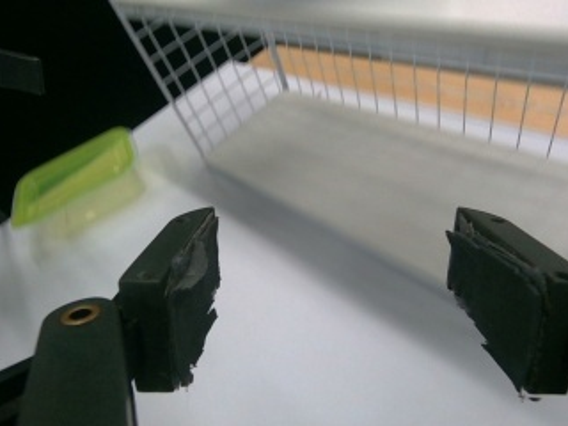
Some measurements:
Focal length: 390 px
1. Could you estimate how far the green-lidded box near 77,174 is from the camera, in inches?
20.5
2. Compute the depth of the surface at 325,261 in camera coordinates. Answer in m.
0.338
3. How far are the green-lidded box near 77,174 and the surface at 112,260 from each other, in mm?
167
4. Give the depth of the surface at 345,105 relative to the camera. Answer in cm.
46.2
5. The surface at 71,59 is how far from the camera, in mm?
1008
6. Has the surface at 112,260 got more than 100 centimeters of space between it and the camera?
no
